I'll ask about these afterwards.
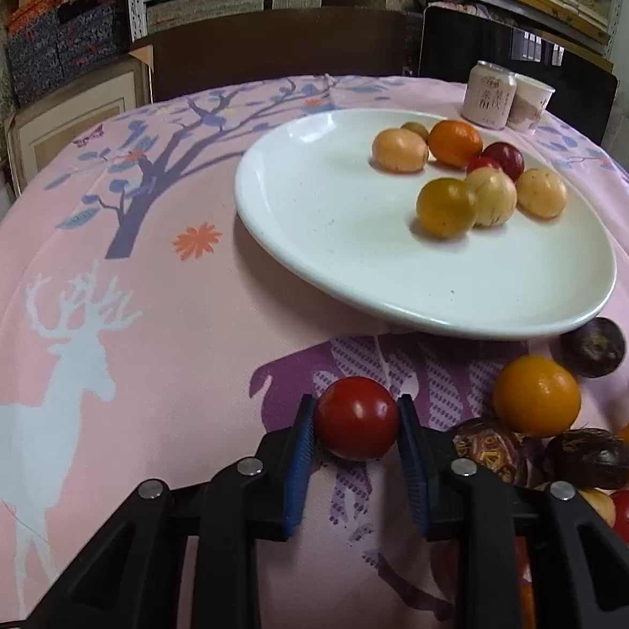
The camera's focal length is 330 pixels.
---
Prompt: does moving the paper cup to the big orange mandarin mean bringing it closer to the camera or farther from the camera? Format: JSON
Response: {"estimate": "closer"}

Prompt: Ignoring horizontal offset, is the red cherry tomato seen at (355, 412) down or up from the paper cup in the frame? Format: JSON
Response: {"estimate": "down"}

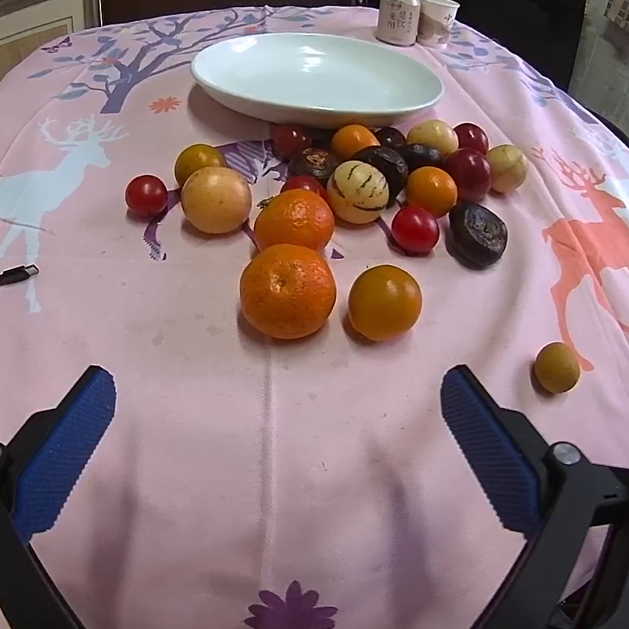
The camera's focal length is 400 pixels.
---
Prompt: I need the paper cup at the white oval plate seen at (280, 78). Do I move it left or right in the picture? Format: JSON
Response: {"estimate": "left"}

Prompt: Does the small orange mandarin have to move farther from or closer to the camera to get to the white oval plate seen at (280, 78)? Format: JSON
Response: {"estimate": "farther"}

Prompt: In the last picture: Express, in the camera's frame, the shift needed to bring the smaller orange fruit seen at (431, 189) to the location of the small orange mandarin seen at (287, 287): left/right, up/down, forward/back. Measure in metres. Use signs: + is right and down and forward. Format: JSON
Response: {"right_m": -0.100, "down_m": 0.061, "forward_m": -0.072}

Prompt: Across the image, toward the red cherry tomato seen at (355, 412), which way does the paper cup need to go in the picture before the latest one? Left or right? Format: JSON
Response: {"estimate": "left"}

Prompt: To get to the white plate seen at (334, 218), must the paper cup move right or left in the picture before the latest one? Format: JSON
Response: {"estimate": "left"}

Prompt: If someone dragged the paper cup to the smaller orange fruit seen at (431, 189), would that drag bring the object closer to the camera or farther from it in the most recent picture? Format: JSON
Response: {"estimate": "closer"}

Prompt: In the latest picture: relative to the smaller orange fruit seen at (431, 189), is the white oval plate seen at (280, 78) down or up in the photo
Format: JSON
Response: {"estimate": "up"}

